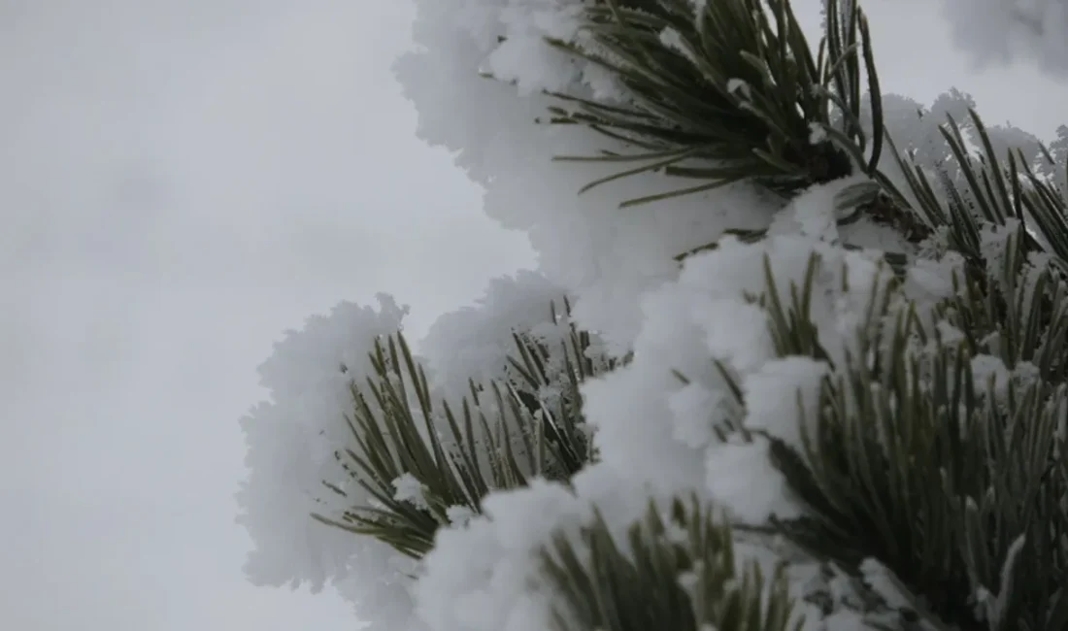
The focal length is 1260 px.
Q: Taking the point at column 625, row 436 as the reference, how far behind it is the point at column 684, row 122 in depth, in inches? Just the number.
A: 2.1
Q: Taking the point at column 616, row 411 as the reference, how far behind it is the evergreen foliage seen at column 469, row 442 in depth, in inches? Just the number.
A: 3.7
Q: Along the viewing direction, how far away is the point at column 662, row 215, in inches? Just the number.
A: 12.5
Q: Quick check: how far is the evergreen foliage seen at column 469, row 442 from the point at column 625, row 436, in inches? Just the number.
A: 4.0
